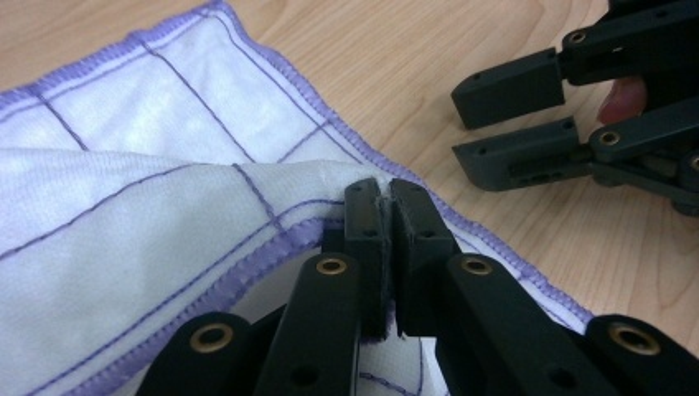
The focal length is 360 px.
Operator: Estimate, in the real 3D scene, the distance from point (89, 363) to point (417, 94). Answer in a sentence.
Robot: In the real scene, point (89, 363) and point (417, 94) are separated by 16.0 cm, point to point.
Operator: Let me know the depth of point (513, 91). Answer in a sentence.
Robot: In camera coordinates, point (513, 91) has a depth of 14.2 cm.
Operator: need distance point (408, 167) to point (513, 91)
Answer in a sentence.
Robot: The straight-line distance between point (408, 167) and point (513, 91) is 5.1 cm.
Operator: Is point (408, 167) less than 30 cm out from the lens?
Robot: yes
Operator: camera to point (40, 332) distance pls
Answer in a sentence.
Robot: The range from the camera to point (40, 332) is 8.7 cm.
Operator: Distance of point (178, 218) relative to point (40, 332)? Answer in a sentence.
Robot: Measured point to point, point (40, 332) and point (178, 218) are 4.1 cm apart.
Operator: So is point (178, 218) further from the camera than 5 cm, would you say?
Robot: yes
